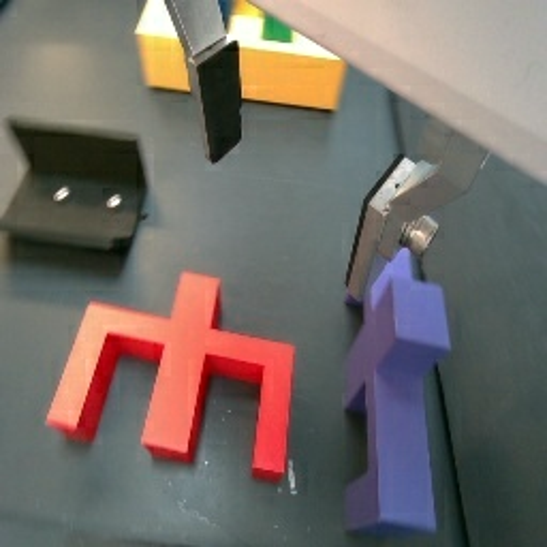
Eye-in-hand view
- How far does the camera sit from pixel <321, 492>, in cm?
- 23.7 cm.
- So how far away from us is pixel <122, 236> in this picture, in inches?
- 11.8 in.
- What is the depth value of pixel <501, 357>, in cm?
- 24.4 cm.
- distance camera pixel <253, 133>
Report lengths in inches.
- 15.2 in.
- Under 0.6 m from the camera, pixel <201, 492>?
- Yes.
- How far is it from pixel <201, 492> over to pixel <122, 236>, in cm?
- 17.7 cm.
